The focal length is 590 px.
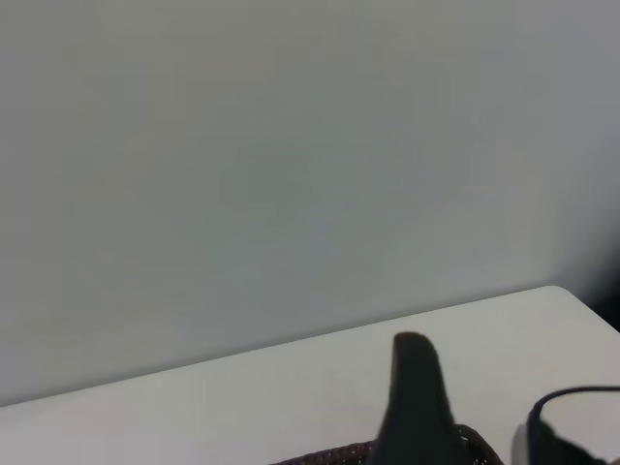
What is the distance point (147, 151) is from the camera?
0.639m

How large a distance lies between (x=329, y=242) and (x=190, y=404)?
29.3 centimetres

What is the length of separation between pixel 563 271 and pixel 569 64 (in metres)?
0.430

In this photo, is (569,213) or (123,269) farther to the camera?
(569,213)

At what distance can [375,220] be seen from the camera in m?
0.824

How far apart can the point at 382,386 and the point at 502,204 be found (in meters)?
0.837

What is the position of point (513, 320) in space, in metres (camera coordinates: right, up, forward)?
(0.329, -0.135, 0.994)

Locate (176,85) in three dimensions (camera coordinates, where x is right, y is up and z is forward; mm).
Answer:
(-141, 156, 604)

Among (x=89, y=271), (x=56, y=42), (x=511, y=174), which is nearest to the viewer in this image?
(x=56, y=42)

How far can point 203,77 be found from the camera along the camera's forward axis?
0.607 meters

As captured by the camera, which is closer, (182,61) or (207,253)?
(182,61)

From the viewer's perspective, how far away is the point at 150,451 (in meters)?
0.750

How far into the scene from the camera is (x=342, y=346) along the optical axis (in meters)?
0.944

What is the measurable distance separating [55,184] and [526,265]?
748 millimetres

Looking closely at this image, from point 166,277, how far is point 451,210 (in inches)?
16.26

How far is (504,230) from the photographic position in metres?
0.934

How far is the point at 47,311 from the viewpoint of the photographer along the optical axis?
726 mm

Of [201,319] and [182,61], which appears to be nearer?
[182,61]

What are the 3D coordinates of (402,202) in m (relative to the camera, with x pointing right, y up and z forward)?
(0.119, 0.051, 0.821)

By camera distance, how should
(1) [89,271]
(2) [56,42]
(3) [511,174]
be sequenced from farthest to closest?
(3) [511,174] > (1) [89,271] > (2) [56,42]

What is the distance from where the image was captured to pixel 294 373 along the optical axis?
34.80 inches

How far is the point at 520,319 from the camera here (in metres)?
0.993

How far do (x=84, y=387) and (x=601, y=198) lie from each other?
83.5 centimetres
